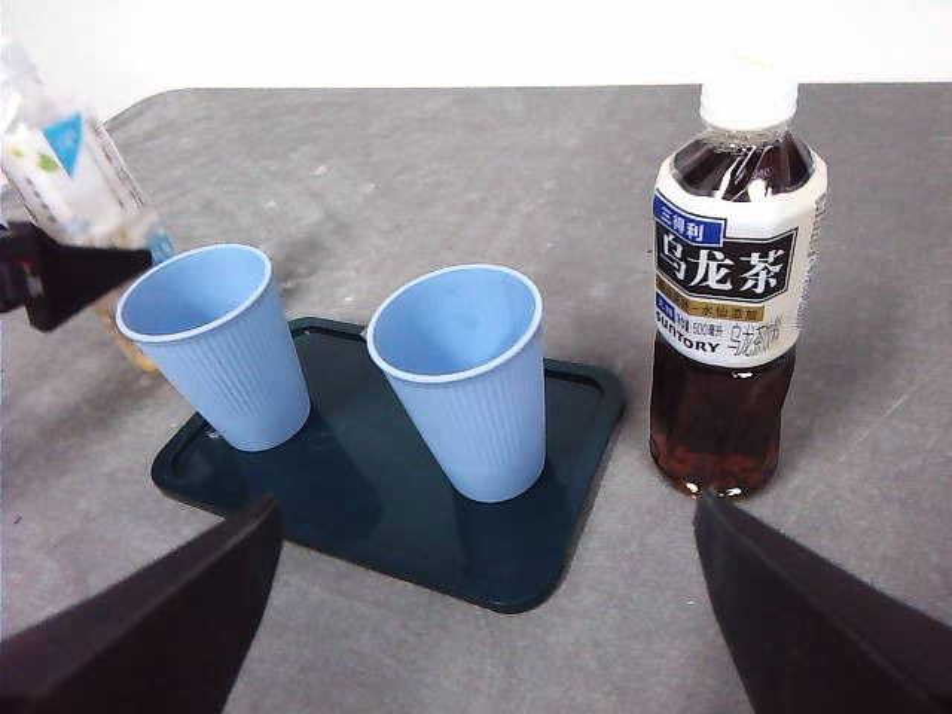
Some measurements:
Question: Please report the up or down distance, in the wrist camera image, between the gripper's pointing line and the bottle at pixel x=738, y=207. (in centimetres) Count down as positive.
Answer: -3.8

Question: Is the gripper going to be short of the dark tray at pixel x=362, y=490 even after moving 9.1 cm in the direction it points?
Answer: yep

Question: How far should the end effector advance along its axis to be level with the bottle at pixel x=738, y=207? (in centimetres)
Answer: 11.8

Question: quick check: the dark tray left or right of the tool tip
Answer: left

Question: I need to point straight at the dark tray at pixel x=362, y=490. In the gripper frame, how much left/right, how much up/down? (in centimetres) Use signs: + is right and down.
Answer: [-7.1, 13.5]

